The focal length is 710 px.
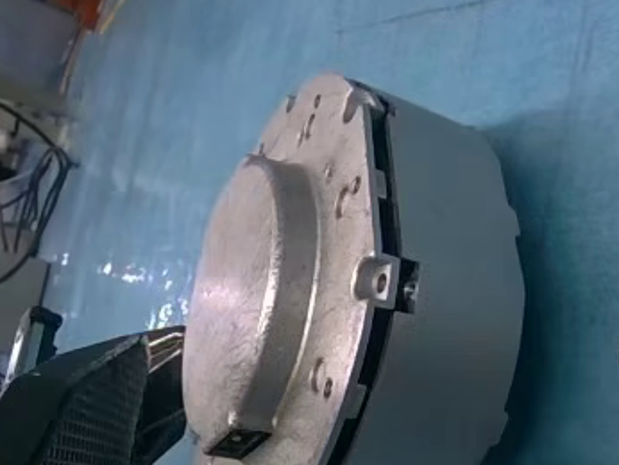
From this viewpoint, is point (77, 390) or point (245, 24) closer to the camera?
point (77, 390)

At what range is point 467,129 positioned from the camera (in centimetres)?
12.4

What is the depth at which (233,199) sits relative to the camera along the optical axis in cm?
13.6

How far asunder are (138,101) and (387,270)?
18.81 inches

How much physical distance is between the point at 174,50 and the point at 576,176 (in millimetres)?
379

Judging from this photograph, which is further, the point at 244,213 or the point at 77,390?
the point at 244,213

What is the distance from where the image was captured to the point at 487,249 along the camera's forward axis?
0.12m

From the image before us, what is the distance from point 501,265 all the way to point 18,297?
652mm

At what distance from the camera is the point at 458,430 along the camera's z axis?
0.11 m

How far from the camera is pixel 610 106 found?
0.13m

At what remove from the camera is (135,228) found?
443 mm

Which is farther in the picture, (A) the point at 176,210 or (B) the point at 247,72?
(A) the point at 176,210

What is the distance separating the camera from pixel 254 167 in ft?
0.42

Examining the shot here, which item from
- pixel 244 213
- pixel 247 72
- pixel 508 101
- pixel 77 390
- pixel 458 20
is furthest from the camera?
pixel 247 72

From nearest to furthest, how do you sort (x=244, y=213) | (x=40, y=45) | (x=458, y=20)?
1. (x=244, y=213)
2. (x=458, y=20)
3. (x=40, y=45)

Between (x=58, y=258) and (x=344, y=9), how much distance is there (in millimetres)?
587

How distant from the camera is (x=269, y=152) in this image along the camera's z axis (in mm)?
150

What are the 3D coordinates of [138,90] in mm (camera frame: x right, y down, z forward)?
(-134, -111, 558)

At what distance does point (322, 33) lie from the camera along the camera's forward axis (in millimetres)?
252

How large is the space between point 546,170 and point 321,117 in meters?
0.04

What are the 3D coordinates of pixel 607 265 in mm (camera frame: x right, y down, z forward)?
(50, 6, 117)

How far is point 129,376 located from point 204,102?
28.3 centimetres

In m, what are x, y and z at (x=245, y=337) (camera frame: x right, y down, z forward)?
(-0.011, 0.018, 0.119)
